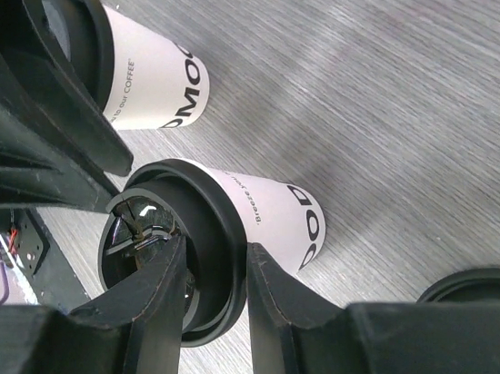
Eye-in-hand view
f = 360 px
Question: State the distance between the gripper fingertips and the black lid at (489, 283). Measure in cm.
Answer: 14.6 centimeters.

Question: Must the end effector translate rightward to align with the cup at (147, 83)?
Answer: Nope.

Question: Where along the depth axis is the cup at (147, 83), counting from the camera (cm)?
Answer: 22.9 centimeters.

